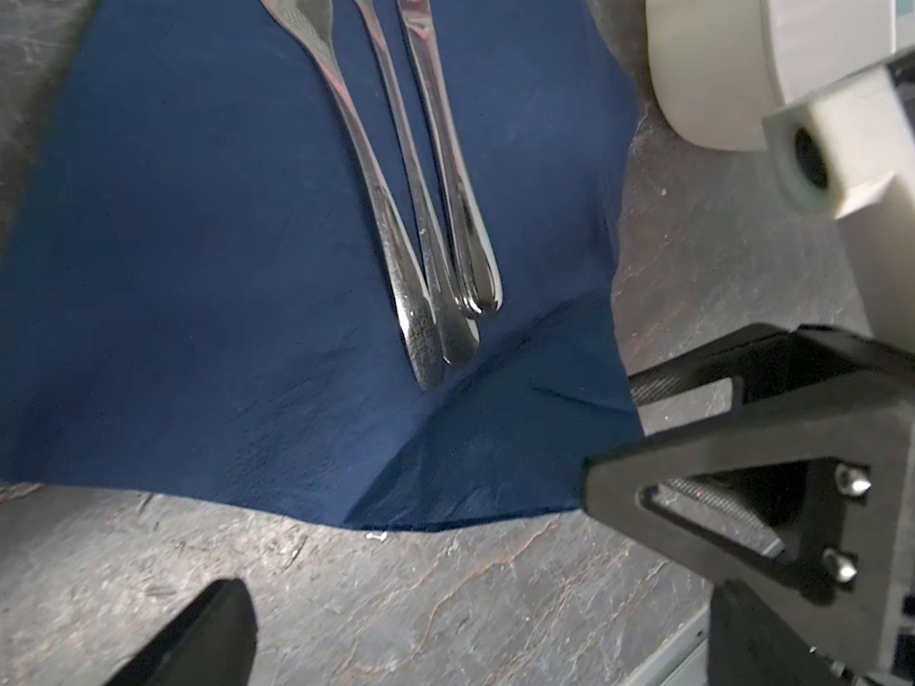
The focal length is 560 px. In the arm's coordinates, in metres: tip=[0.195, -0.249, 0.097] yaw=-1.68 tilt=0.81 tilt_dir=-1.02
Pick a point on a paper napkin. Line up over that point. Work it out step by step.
Paper napkin: pixel (202, 228)
Where the gripper would land: (289, 495)
Error right in the picture ≈ -0.021 m
Error up in the picture ≈ 0.068 m
Picture right, in the arm's axes = (cos(yaw), sin(yaw)) = (cos(-1.68), sin(-1.68)) = (-0.109, -0.994)
Picture up, in the arm's axes = (-sin(yaw), cos(yaw)) = (0.994, -0.109)
Move = error right × picture right + error up × picture up = -0.021 × (-0.109, -0.994) + 0.068 × (0.994, -0.109) = (0.070, 0.013) m
Target = tip + move = (0.195, -0.249) + (0.070, 0.013) = (0.265, -0.236) m
Length of the move = √(0.070² + 0.013²) = 0.071 m
Lined up before the move (within 0.02 m)? 0.071 ≥ 0.02, so no
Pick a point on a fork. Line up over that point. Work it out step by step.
Fork: pixel (310, 20)
Where the gripper would land: (289, 495)
Error right in the picture ≈ 0.010 m
Error up in the picture ≈ 0.127 m
Picture right, in the arm's axes = (cos(yaw), sin(yaw)) = (cos(-1.68), sin(-1.68)) = (-0.109, -0.994)
Picture up, in the arm's axes = (-sin(yaw), cos(yaw)) = (0.994, -0.109)
Move = error right × picture right + error up × picture up = 0.010 × (-0.109, -0.994) + 0.127 × (0.994, -0.109) = (0.125, -0.024) m
Target = tip + move = (0.195, -0.249) + (0.125, -0.024) = (0.320, -0.273) m
Length of the move = √(0.125² + (-0.024)²) = 0.127 m
Lined up before the move (within 0.02 m)? 0.127 ≥ 0.02, so no
